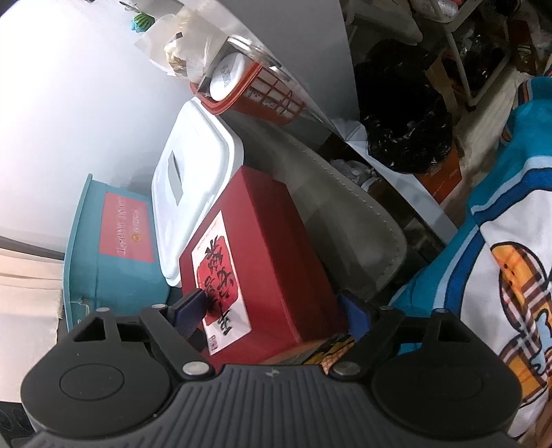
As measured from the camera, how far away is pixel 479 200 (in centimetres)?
11.9

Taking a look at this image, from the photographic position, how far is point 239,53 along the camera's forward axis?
0.192m

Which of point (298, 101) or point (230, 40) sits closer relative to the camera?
point (230, 40)

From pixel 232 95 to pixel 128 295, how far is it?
0.904 ft

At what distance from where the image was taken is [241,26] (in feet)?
0.198

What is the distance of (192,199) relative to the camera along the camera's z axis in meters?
0.266

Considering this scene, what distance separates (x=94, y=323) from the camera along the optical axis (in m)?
0.071

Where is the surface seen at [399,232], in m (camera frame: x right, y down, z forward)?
(0.091, 0.000, 0.167)

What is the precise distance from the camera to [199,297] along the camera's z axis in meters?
0.124

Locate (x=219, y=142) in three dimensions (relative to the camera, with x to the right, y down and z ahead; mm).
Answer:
(-52, -90, 241)

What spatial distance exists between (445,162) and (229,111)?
0.421 meters

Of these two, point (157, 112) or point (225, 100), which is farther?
point (157, 112)

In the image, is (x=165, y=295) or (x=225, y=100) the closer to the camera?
(x=225, y=100)

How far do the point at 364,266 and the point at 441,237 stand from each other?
1.084 ft

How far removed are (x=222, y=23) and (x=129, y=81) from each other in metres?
0.429

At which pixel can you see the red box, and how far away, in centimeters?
(276,248), 11.6 centimeters

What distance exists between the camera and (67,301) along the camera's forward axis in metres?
0.233

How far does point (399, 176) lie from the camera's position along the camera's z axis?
0.377 meters
